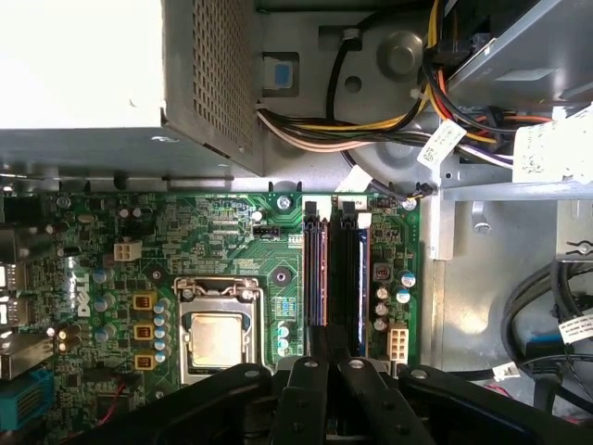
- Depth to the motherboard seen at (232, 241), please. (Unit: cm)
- 21.8 cm
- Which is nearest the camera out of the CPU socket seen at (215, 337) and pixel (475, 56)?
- pixel (475, 56)
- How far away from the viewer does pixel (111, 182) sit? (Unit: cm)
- 22.8 cm
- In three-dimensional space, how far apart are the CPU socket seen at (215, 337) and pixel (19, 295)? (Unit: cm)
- 12.5 cm
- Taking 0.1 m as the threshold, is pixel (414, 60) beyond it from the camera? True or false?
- true
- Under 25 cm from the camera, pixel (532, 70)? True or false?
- true
